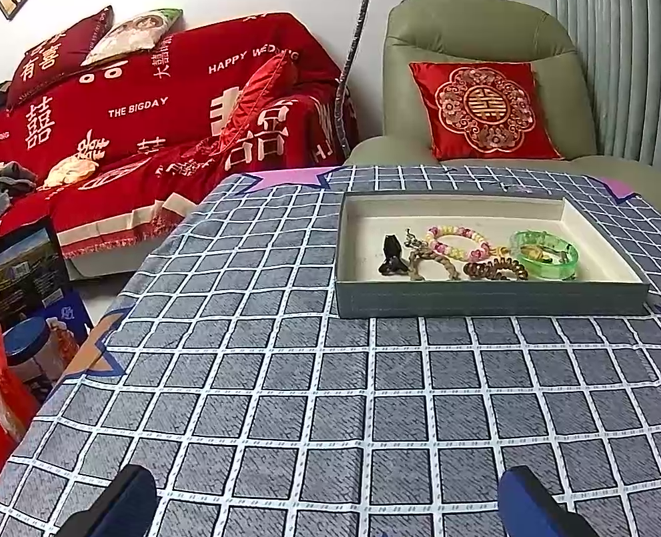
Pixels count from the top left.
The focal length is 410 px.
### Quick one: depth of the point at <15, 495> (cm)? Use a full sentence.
From the viewpoint of this photo, the point at <15, 495> is 19 centimeters away.

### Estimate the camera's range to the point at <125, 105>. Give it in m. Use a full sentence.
In camera coordinates, the point at <125, 105> has a depth of 1.62 meters.

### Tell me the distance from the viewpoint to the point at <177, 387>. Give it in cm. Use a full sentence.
In this image, the depth of the point at <177, 387> is roughly 28 centimeters.

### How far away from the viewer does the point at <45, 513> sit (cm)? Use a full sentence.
Along the camera's viewing axis, the point at <45, 513> is 18 centimeters out.

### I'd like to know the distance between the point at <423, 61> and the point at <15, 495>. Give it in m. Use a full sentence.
Measured in 3D, the distance from the point at <423, 61> to the point at <15, 495> is 1.49 meters.

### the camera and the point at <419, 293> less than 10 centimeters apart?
nope

